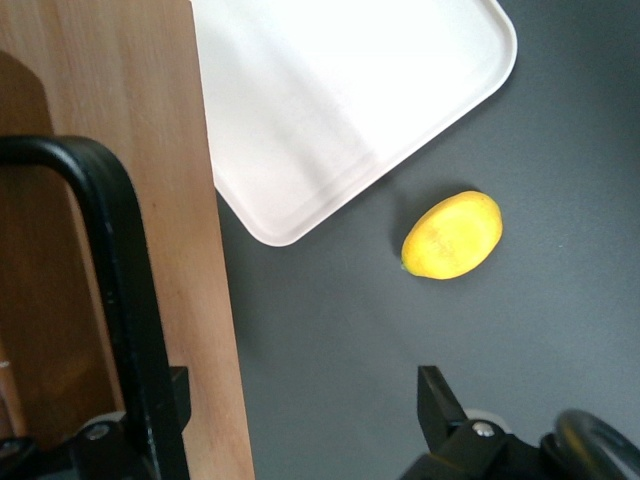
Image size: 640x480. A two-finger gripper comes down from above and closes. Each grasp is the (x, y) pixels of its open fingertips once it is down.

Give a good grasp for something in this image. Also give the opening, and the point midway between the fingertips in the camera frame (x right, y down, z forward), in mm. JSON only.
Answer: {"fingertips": [[417, 200], [479, 267]], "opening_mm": 76, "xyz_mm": [101, -5, 315]}

